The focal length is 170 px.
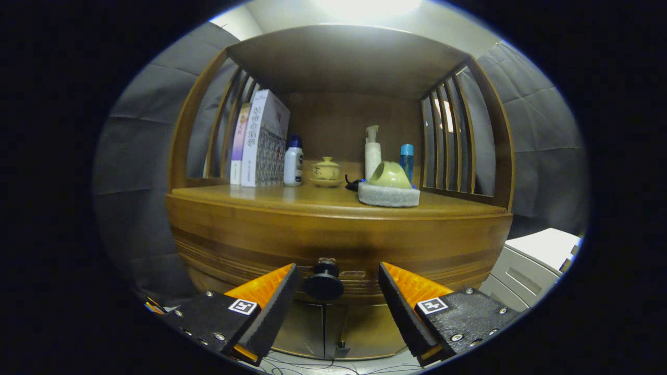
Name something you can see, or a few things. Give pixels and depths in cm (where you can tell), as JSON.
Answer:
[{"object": "blue tube", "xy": [406, 159], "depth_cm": 41.4}, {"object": "wooden cabinet", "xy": [260, 245], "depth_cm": 17.5}, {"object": "pale appliance", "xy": [536, 260]}, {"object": "white pump bottle", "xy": [372, 153], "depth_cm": 43.2}, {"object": "blue cap", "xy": [295, 141], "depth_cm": 38.7}, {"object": "saucer", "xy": [326, 184], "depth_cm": 40.4}]

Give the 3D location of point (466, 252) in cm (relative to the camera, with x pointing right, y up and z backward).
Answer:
(17.0, -8.9, -16.7)

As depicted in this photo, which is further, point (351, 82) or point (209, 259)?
point (351, 82)

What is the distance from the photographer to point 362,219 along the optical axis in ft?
0.551

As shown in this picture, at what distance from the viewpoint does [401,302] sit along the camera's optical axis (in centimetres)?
7.8

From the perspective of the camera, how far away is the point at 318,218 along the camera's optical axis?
0.170 metres

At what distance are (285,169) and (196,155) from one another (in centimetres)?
68.1

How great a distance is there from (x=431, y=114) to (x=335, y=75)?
32.8 cm

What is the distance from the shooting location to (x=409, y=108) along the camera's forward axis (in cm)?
49.1

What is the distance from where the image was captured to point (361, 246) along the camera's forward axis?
17.0 cm

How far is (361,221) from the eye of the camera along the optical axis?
6.61 inches

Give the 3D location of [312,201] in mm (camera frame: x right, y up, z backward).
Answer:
(-30, -9, -200)

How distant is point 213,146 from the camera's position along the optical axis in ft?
0.921

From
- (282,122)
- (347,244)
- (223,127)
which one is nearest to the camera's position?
(347,244)

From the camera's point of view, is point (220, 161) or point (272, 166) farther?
point (272, 166)

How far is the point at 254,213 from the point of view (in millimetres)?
174

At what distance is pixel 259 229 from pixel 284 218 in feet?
0.121

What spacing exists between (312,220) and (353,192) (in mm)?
177
